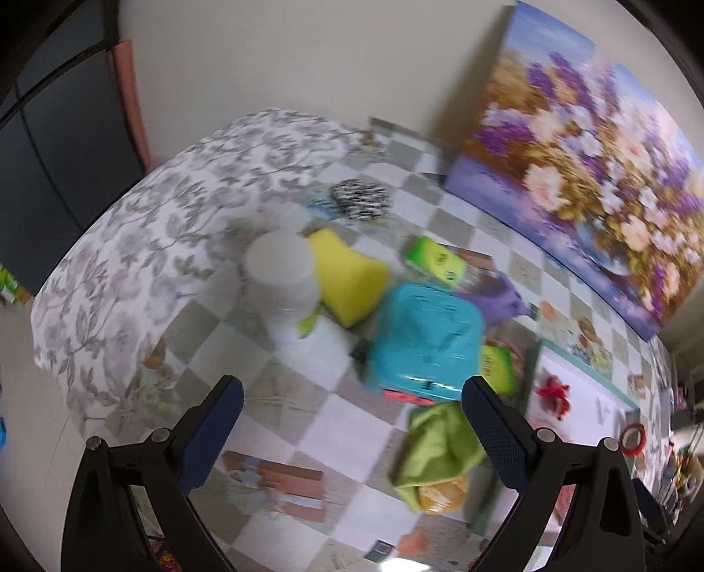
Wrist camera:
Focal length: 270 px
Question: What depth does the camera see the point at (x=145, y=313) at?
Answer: about 9.8 inches

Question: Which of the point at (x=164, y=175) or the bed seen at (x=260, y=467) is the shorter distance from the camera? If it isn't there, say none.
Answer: none

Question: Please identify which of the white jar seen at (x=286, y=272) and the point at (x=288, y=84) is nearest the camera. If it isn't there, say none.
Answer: the white jar seen at (x=286, y=272)

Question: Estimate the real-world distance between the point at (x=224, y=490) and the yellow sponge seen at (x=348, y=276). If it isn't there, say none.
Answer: about 9.5 inches

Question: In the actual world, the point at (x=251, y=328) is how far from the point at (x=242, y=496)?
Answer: about 6.5 inches

